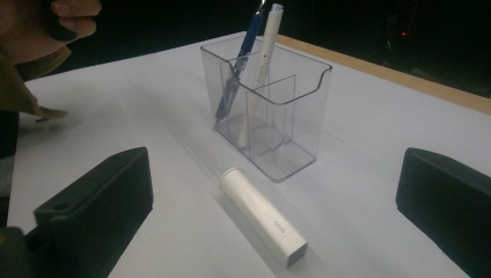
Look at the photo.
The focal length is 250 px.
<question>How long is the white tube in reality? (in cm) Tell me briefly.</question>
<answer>The object referred to as the white tube is roughly 8.7 centimetres long.</answer>
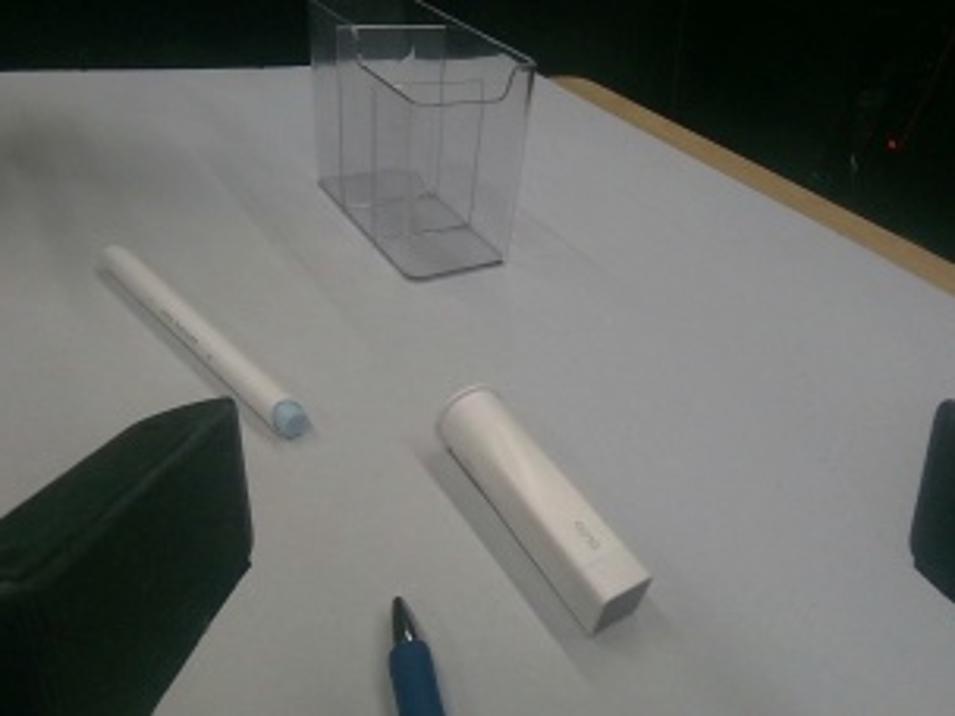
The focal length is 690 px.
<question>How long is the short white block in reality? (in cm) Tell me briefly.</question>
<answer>The object referred to as the short white block is roughly 8.9 centimetres long.</answer>
